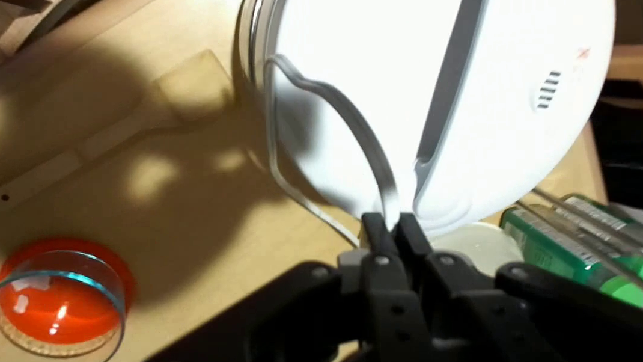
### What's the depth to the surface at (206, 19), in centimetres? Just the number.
48.9

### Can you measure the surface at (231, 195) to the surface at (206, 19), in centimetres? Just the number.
21.5

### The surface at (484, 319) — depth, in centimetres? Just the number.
9.5

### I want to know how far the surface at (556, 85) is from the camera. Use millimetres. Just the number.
347

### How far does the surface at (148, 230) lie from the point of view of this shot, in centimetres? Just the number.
56.1

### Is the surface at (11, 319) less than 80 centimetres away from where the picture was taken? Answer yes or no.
yes

